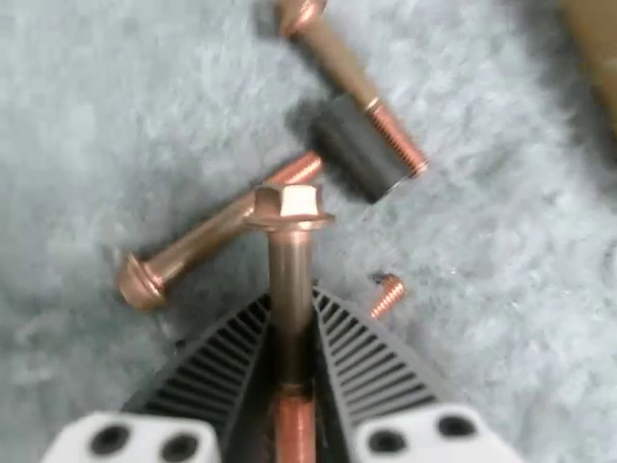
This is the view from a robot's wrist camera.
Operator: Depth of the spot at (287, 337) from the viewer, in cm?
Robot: 11.2 centimeters
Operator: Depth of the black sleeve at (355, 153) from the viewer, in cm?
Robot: 14.1 centimeters
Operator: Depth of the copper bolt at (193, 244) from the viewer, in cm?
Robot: 13.8 centimeters
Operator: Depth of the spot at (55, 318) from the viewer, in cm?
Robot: 13.8 centimeters
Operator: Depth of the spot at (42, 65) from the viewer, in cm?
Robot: 14.4 centimeters
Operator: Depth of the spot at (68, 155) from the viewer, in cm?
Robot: 14.3 centimeters
